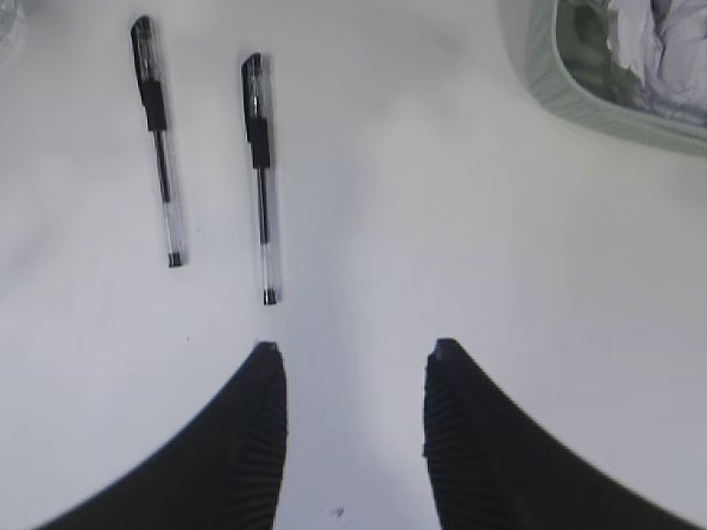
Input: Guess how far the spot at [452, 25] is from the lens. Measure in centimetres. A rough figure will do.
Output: 34
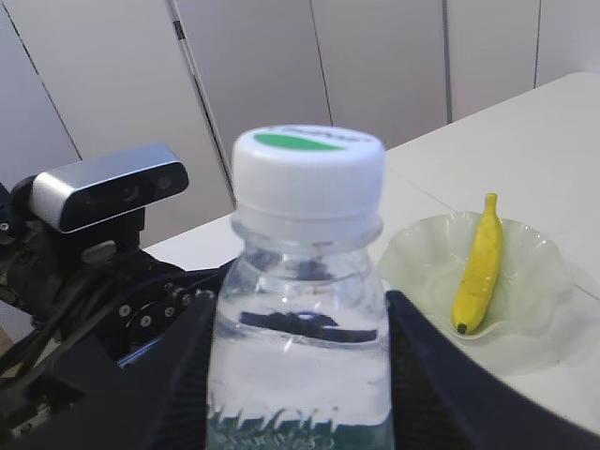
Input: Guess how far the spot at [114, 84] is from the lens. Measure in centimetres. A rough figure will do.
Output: 140
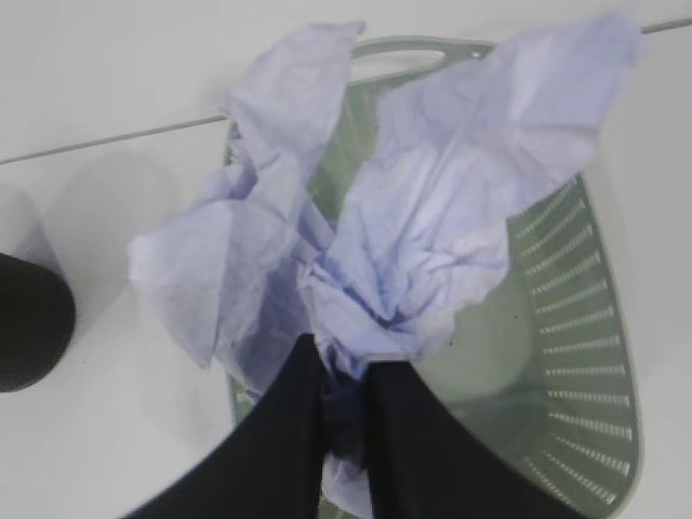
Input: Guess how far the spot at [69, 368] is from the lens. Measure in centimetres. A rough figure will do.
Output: 32
